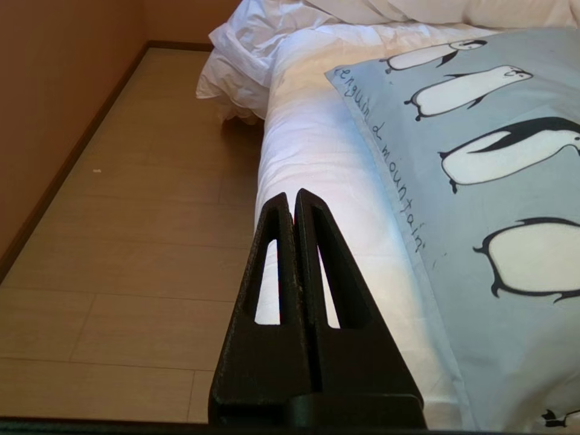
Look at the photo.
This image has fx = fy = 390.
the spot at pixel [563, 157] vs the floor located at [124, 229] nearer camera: the spot at pixel [563, 157]
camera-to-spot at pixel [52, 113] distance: 125.8 centimetres
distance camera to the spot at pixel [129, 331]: 96.7 centimetres
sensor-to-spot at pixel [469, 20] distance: 110.6 centimetres
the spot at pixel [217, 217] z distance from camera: 130.7 centimetres
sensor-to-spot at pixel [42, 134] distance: 120.4 centimetres
